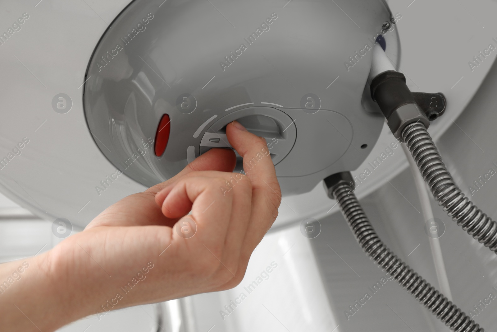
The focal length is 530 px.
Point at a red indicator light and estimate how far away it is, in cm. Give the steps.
Pixel: (162, 135)
Endpoints: (158, 156), (166, 114)
Apparent size = sqrt((166 - 158)^2 + (156 - 114)^2) = 43 px
Actual size ≈ 3.3 cm
Distance from the camera = focal length * actual size / apparent size = 530 * 3.3 / 43 = 40.7 cm
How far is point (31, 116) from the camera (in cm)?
39.5
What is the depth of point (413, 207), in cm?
56.1
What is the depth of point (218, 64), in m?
0.378
